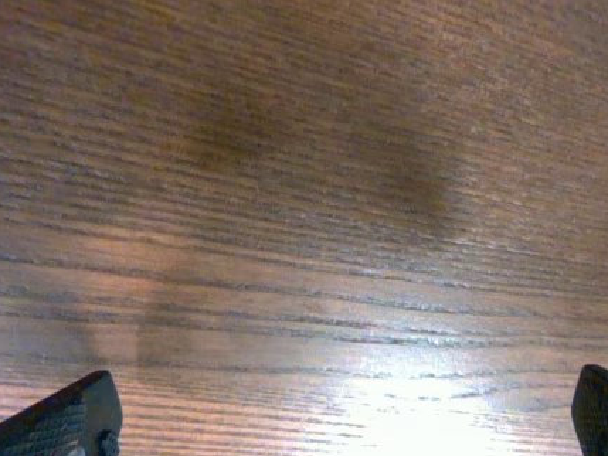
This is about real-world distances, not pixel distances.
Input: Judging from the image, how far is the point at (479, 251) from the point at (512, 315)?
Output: 2.3 cm.
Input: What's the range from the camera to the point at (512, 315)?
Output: 12.4 cm.
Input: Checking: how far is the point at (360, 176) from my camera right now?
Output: 10.9 cm.
